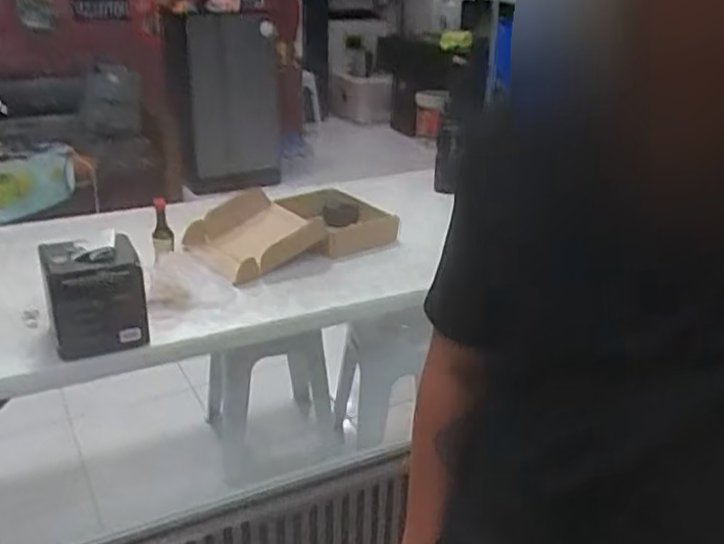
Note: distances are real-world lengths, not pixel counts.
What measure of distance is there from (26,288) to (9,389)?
286 millimetres

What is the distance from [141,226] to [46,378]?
0.560 meters

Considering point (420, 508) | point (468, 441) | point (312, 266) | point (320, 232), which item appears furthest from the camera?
point (320, 232)

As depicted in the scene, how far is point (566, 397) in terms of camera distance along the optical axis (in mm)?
620

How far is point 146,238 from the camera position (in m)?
1.711

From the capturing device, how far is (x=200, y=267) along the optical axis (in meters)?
1.556

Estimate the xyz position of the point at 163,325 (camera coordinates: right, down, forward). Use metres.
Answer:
(-0.398, 0.108, 1.476)

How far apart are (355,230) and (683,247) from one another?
1.223 meters

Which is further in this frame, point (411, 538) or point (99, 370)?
point (99, 370)

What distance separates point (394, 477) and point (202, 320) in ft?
1.837

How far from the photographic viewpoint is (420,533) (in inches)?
31.56

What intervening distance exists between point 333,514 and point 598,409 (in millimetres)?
1081

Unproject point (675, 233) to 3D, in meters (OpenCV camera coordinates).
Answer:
(0.272, -0.033, 0.633)

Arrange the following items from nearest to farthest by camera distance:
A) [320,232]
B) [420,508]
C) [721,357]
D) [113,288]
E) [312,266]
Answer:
[721,357] → [420,508] → [113,288] → [312,266] → [320,232]

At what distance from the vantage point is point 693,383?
0.538 metres

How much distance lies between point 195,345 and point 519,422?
88.0 cm

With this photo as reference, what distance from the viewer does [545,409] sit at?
638 millimetres

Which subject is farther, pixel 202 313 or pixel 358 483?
pixel 358 483

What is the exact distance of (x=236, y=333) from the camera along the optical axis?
1.452m

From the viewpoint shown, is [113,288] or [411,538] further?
[113,288]

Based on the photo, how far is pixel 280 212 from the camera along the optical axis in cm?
184.1

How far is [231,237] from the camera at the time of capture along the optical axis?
1.760 m

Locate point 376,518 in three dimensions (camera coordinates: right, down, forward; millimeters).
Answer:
(34, 578, 1713)
